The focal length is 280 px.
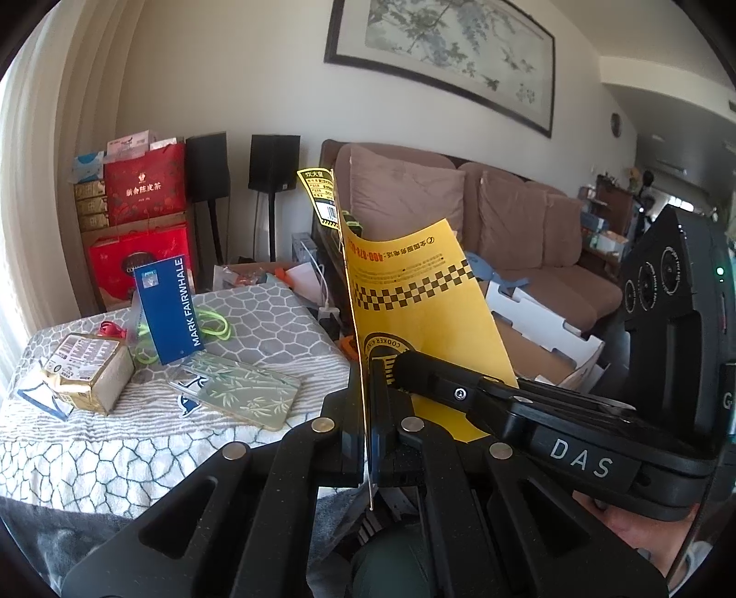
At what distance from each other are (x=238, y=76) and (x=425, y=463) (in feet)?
4.379

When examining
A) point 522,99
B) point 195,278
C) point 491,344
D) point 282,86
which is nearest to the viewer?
point 491,344

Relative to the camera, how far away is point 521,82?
1273mm

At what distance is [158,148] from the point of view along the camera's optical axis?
22.64 inches

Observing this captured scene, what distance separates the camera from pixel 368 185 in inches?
39.98

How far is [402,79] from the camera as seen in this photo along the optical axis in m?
1.085

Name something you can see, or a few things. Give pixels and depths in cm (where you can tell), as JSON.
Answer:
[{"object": "yellow leaflet", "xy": [414, 313], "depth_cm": 14.7}, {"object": "brown sofa", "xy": [529, 221], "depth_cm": 138.7}, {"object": "blue card", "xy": [170, 313], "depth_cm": 30.4}, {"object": "bamboo-print phone case", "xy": [239, 391], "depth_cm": 29.5}, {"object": "gold packet", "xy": [88, 372]}, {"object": "honeycomb-patterned cloth", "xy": [267, 303], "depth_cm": 47.2}]

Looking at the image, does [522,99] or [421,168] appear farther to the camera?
[522,99]

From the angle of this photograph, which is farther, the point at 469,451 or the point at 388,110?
the point at 388,110

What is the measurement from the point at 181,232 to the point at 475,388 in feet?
2.633

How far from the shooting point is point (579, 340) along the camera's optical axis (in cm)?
33.8

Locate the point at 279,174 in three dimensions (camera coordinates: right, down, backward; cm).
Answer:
(-31.4, -45.3, -95.1)

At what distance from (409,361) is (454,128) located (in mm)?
1583

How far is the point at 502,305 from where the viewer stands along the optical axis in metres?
0.478

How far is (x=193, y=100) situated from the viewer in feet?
2.612

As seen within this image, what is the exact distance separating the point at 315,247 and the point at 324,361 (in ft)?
2.566

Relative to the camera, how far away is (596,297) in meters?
1.220

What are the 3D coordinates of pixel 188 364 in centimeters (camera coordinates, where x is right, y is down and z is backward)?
(-22.7, 8.7, -30.9)
